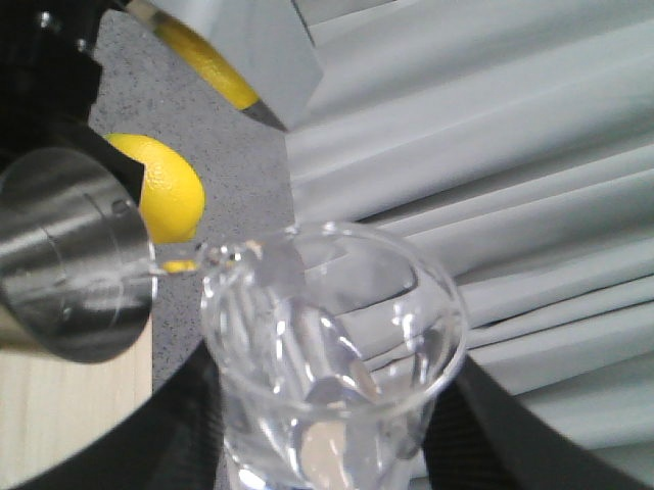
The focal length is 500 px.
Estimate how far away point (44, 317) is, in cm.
11.8
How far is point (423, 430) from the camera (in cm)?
10.5
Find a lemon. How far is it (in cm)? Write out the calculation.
Pixel: (174, 191)
Endpoints: (142, 135), (189, 239)
Size in pixels = √((189 - 142)² + (239 - 135)²) = 114 px
True size ≈ 7.8 cm
Distance = focal length · true size / size in pixels = 500 · 7.8 / 114 = 34.2 cm
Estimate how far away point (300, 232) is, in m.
0.112
